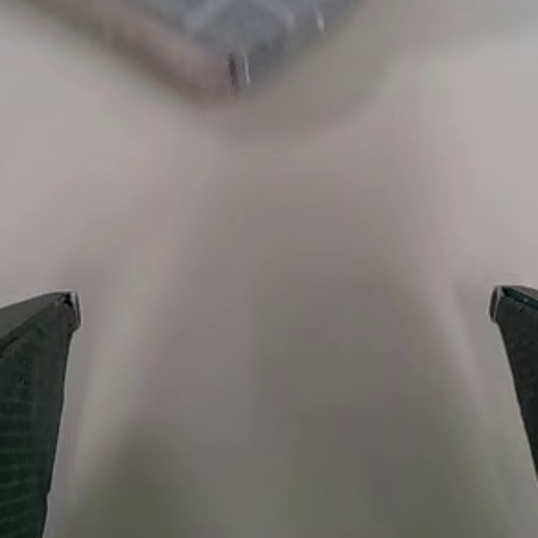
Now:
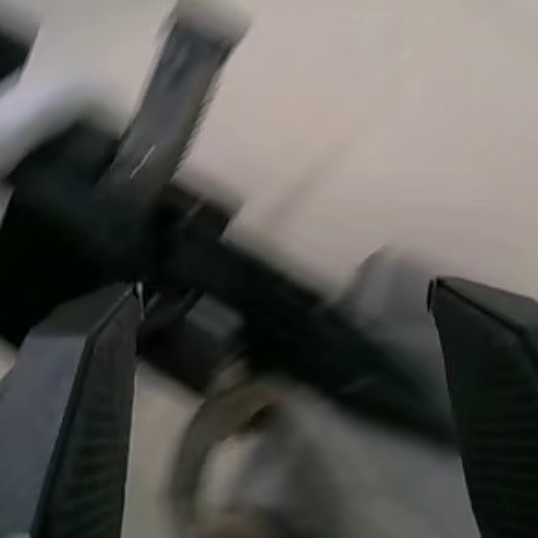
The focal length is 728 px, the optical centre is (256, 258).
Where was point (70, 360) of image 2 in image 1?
on the gripper
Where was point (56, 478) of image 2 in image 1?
on the gripper
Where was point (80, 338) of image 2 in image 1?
on the gripper
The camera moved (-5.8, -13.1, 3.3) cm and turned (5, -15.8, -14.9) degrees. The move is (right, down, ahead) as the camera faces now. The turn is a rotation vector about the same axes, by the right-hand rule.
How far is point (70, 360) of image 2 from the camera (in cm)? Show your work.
Match in image 1: it moves with the camera, so can't triangulate
Estimated depth ≈ 7.3 cm
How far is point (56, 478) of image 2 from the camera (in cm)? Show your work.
Match in image 1: it moves with the camera, so can't triangulate
Estimated depth ≈ 6.2 cm
